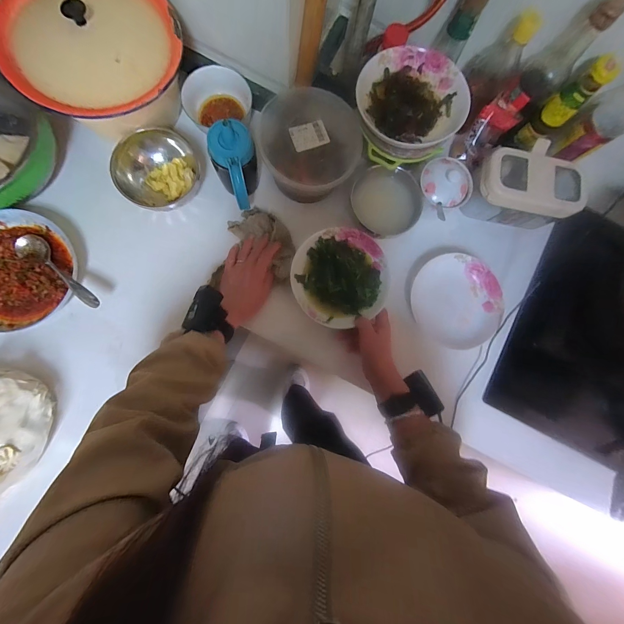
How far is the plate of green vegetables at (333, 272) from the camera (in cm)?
51.8
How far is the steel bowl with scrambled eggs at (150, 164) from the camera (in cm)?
49.1
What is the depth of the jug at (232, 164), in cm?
47.8
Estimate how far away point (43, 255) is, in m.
0.45
